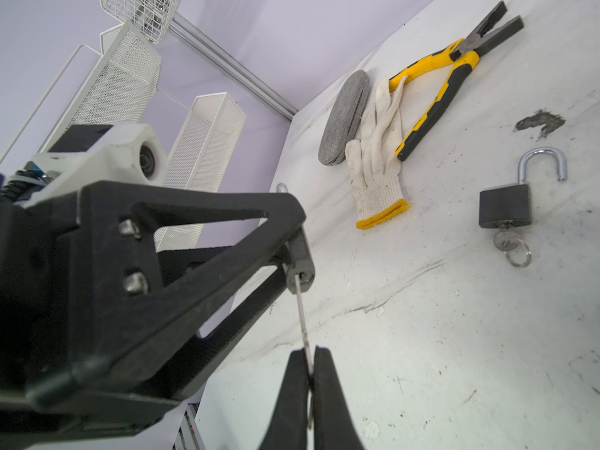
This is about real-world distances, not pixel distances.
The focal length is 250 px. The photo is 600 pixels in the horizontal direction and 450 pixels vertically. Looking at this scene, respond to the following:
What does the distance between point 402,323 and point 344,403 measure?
187 mm

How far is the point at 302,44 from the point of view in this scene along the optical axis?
0.545 m

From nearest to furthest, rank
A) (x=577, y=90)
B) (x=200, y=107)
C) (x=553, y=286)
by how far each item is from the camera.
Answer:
(x=553, y=286)
(x=577, y=90)
(x=200, y=107)

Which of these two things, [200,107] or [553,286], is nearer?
[553,286]

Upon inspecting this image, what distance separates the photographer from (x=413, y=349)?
0.218 m

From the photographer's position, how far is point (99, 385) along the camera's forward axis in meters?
0.065

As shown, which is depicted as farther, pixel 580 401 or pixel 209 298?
pixel 580 401

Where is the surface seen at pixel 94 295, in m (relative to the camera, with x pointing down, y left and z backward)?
(0.018, 0.055, -0.071)

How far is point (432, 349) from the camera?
0.672ft

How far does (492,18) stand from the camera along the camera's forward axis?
25.6cm

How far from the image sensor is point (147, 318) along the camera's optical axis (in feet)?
0.233

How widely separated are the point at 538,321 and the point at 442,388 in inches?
3.13

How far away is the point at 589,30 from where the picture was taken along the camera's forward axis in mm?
189

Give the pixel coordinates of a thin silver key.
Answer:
[301, 312]

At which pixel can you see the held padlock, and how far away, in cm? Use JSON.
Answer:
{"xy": [300, 253], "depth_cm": 10.5}

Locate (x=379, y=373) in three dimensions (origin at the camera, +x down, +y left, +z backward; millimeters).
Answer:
(128, -74, -235)

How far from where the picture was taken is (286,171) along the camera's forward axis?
594 millimetres

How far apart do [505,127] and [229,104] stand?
437mm

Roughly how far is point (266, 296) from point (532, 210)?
0.202m
